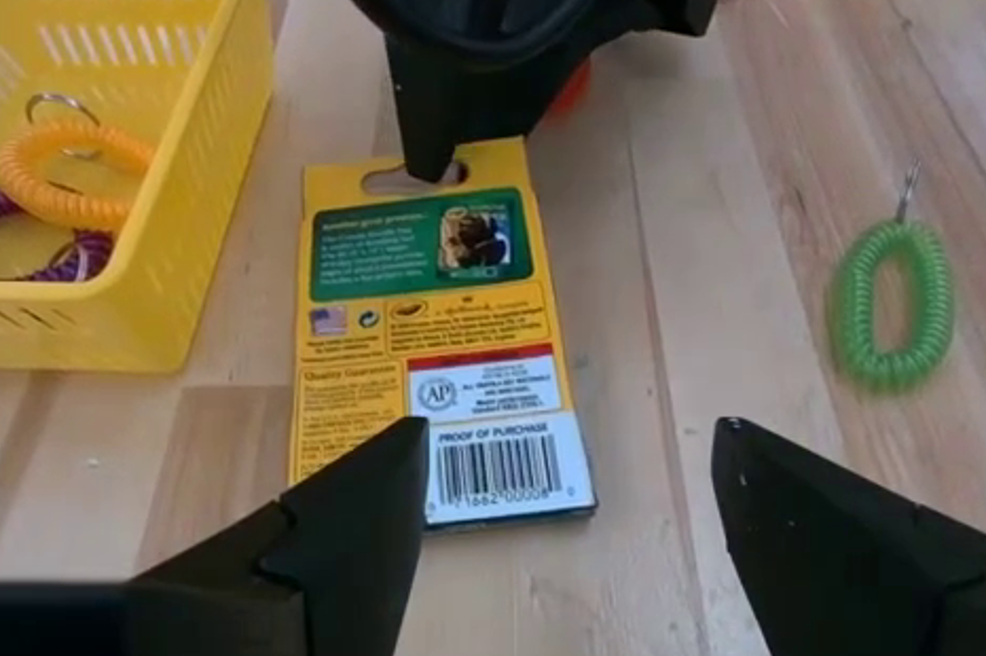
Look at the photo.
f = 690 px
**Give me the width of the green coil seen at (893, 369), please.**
~35 mm

